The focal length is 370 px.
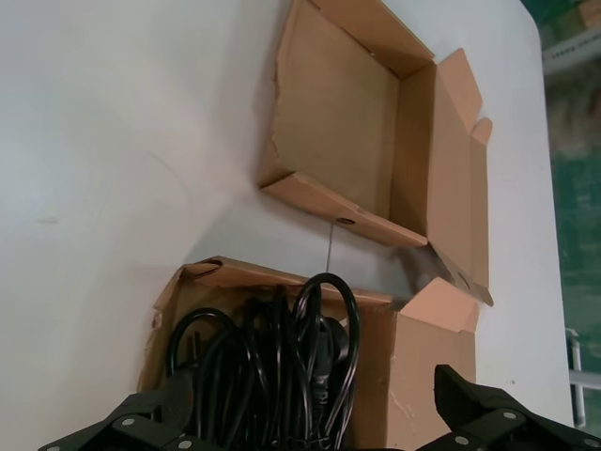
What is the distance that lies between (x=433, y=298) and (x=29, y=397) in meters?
0.32

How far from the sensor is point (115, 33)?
273 millimetres

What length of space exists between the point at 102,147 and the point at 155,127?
0.04 m

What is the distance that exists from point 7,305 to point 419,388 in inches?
12.96

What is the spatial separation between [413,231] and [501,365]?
0.890 ft

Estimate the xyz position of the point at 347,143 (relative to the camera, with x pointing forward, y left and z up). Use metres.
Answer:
(0.399, -0.050, 0.091)

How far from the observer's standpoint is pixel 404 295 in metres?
0.41

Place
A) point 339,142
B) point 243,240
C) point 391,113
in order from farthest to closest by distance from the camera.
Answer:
point 391,113, point 339,142, point 243,240

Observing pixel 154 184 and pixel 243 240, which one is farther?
pixel 243 240

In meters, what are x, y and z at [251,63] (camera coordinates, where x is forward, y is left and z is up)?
(0.344, 0.048, 0.154)

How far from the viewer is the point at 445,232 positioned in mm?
423

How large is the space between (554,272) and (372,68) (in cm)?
50.9

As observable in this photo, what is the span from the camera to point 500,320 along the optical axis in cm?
52.4

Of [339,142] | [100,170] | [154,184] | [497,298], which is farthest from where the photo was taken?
[497,298]

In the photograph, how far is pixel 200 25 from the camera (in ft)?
1.04

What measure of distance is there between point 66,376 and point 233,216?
158 millimetres

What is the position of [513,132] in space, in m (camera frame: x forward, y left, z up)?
(0.674, -0.390, 0.176)

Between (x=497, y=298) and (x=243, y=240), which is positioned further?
(x=497, y=298)

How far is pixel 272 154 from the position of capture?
0.29 m

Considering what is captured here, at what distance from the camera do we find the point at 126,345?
0.803 feet

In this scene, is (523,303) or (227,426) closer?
(227,426)

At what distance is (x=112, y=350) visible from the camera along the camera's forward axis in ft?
0.79

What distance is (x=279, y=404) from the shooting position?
23.6 centimetres
